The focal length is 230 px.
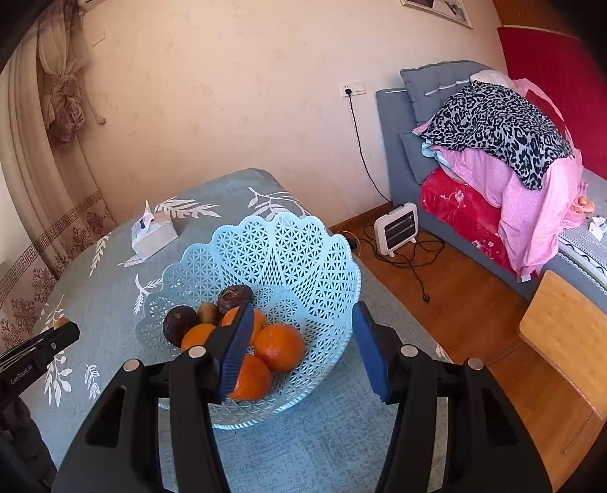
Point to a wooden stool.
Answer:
(569, 334)

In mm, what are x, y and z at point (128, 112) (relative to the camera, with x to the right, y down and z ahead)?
(-873, -691, 781)

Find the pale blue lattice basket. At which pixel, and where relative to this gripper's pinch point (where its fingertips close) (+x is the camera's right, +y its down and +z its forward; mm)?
[281, 235], offset (-22, -51, 119)

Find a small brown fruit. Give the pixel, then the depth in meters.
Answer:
(208, 313), 0.213 meters

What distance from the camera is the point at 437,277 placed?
1.050 metres

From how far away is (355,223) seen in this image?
1.573 metres

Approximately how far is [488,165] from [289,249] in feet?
3.457

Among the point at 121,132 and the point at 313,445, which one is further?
the point at 121,132

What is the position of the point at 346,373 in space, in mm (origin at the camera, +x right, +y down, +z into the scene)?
(33, 91, 151)

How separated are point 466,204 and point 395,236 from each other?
445mm

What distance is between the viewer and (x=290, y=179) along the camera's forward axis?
4.220ft

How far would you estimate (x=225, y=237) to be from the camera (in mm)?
263

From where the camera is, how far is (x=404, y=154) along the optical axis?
124.3 cm

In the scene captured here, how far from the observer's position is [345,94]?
113.4 cm

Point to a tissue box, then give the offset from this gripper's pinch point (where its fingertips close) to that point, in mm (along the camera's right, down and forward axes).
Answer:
[154, 235], offset (-282, -62, 255)

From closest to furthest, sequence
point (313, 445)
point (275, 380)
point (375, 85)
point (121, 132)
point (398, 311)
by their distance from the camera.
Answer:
point (313, 445)
point (275, 380)
point (398, 311)
point (121, 132)
point (375, 85)

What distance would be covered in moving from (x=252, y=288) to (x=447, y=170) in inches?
48.90

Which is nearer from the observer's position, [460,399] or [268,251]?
[460,399]

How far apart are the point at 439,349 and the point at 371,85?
1.520 metres

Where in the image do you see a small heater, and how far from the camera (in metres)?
(397, 228), 1.217 metres

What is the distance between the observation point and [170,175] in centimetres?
103.4

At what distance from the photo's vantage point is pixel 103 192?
0.904 meters
